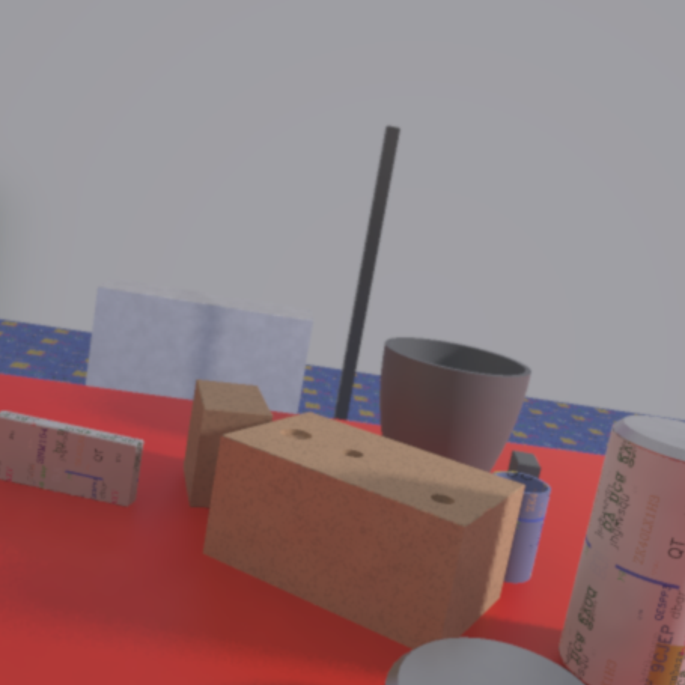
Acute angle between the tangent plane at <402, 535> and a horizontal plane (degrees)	90
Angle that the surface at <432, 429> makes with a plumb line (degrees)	11
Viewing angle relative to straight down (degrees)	79
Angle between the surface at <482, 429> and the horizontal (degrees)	80
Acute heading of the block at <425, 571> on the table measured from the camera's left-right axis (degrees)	32
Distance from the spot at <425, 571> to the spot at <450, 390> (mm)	219
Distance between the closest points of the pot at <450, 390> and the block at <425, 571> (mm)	112
